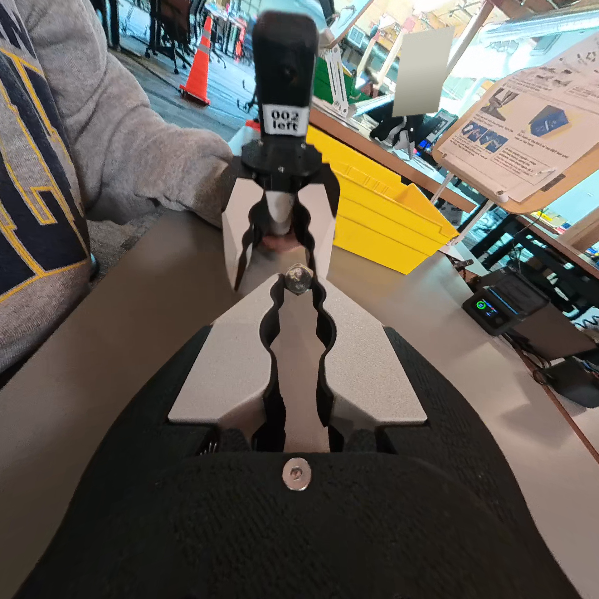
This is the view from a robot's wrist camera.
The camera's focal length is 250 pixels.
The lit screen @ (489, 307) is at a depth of 43.0cm.
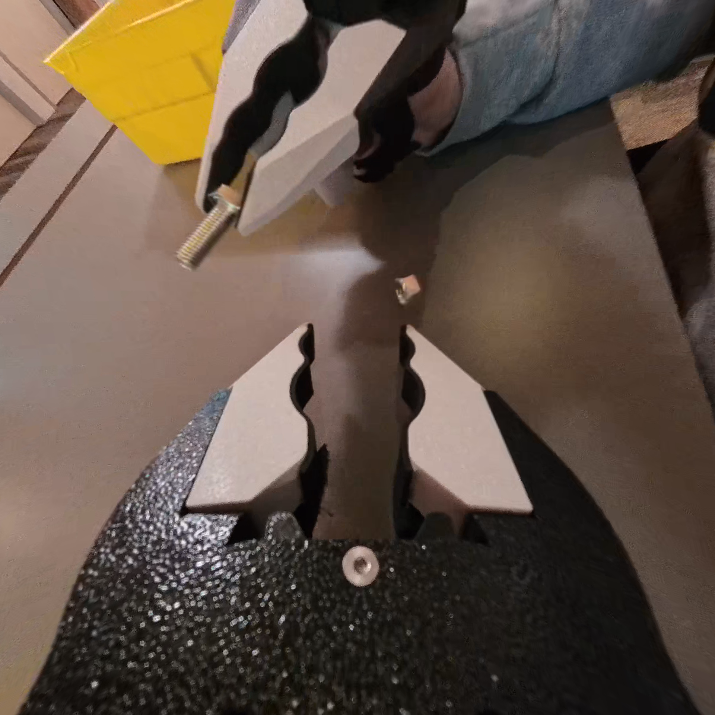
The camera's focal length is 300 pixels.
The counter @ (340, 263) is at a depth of 20.9cm.
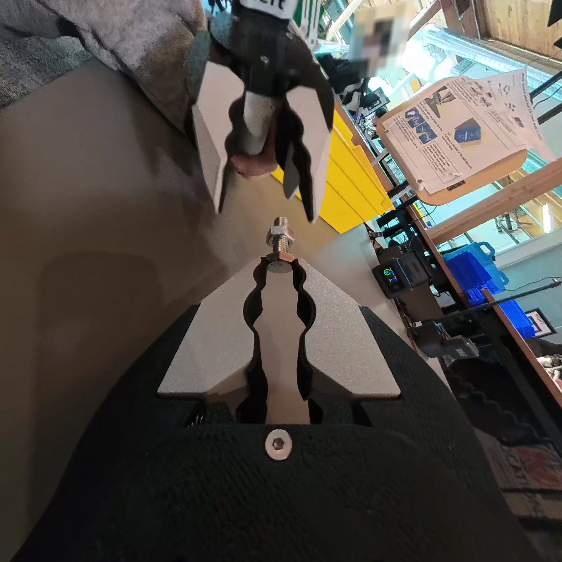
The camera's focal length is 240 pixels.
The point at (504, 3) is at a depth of 384.4cm.
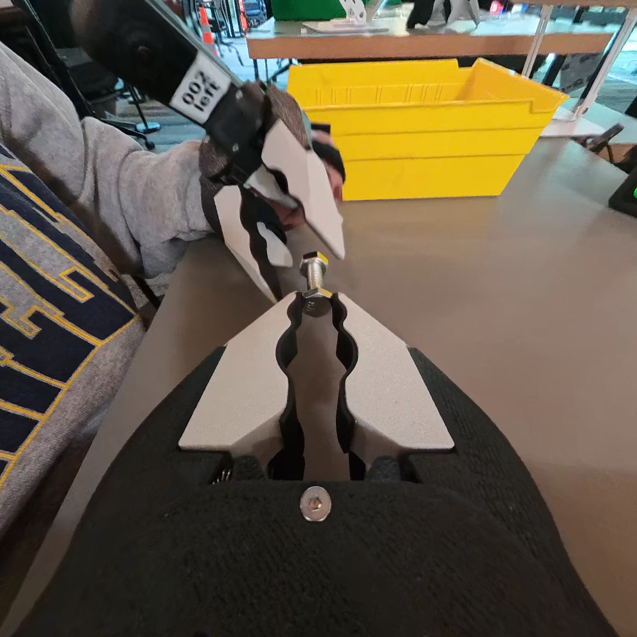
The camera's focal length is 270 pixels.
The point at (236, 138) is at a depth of 19.2cm.
